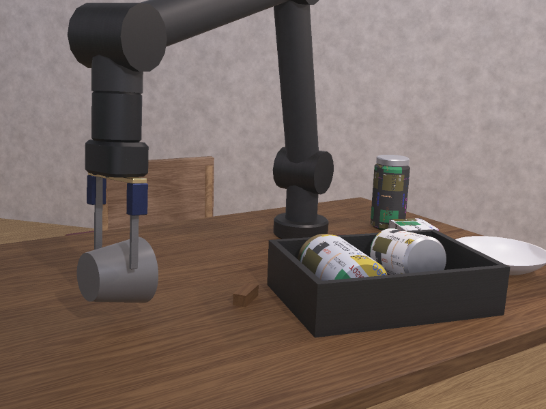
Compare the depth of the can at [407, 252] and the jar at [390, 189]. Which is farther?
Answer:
That would be the jar.
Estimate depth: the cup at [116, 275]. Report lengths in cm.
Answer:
It's roughly 84.2 cm from the lens.
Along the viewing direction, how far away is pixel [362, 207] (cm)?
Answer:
It's roughly 157.3 cm from the lens.
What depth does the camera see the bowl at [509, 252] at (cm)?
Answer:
Estimated at 121.8 cm.
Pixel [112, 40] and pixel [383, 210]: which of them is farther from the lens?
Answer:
The farther one is pixel [383, 210].
